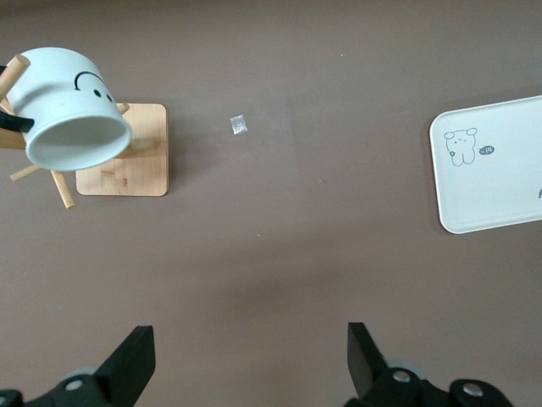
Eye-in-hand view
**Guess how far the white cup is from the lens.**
12.4 inches

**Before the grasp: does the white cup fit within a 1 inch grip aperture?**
nope

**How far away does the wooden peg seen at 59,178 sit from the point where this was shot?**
13.8 inches

